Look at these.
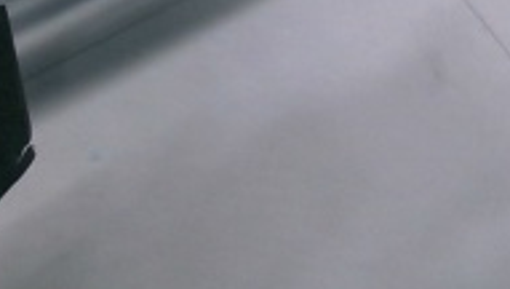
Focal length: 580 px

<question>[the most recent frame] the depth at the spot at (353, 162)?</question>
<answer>0.132 m</answer>
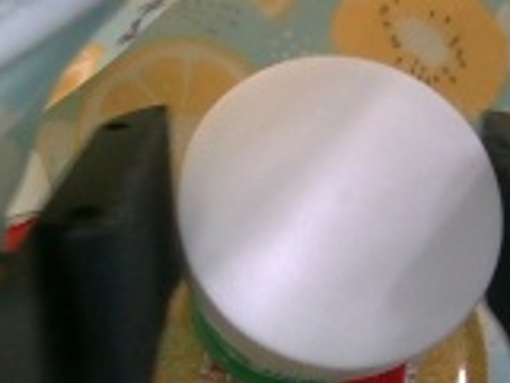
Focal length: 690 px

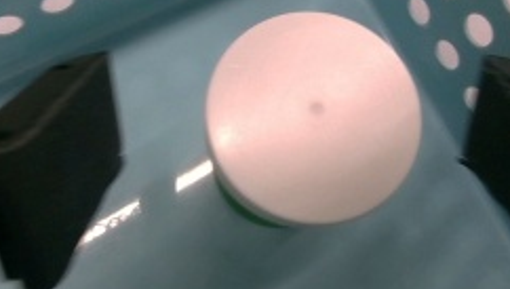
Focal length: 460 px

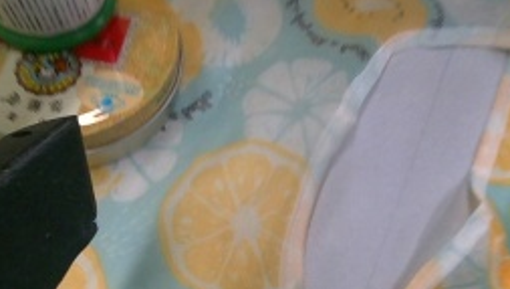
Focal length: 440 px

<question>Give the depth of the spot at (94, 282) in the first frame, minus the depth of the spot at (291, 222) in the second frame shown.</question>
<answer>0.047 m</answer>
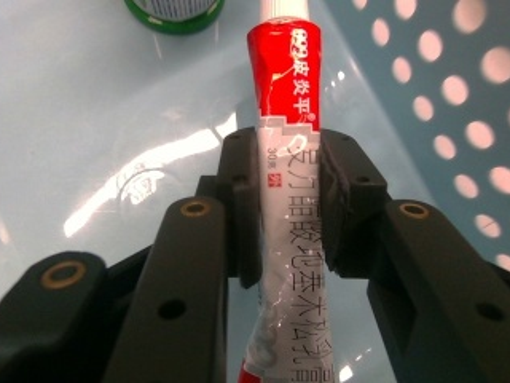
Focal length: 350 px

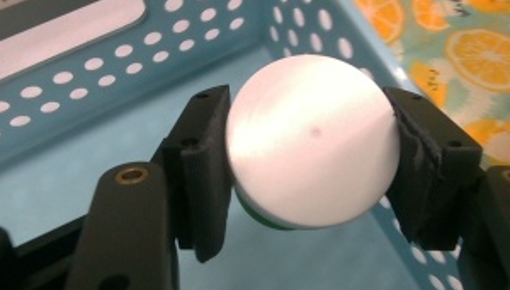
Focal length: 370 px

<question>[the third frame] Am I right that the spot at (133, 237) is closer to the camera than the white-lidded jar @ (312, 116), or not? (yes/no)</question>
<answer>no</answer>
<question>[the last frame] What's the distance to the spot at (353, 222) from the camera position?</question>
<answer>0.191 m</answer>
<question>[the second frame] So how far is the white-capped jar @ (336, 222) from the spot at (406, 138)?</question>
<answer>0.014 m</answer>
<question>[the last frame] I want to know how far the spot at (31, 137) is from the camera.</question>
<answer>0.198 m</answer>
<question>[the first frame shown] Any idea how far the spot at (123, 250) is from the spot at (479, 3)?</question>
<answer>0.104 m</answer>
